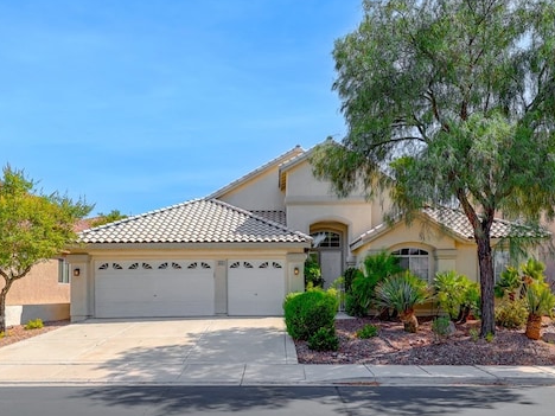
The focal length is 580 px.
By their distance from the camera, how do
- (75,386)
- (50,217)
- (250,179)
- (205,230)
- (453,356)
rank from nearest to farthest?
(75,386) → (453,356) → (50,217) → (205,230) → (250,179)

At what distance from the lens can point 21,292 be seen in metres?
25.9

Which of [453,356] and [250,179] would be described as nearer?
[453,356]

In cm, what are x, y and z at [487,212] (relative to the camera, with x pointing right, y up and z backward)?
(545, -12, -1492)

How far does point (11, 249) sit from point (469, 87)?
12.7 metres

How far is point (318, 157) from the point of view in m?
16.8

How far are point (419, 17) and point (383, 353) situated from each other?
833cm

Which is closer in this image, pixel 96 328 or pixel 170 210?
pixel 96 328

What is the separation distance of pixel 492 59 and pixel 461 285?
7333 millimetres

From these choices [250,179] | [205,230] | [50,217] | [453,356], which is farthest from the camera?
[250,179]

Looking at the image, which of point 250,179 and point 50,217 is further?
point 250,179

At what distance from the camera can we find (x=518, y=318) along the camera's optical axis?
54.8ft

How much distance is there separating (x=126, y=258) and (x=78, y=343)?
507 centimetres

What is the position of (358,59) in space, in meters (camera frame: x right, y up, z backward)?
(2.05, 3.74, -14.59)

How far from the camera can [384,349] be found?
14.5 meters

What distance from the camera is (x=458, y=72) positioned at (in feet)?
45.8

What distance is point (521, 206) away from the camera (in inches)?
574

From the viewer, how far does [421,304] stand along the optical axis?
61.8 feet

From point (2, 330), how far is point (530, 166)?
48.8ft

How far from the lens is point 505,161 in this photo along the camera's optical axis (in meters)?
12.4

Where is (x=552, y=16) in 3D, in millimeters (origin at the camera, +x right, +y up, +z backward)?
(6489, 4540, -13526)

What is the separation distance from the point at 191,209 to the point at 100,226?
3.77m

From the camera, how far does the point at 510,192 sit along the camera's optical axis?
13723mm
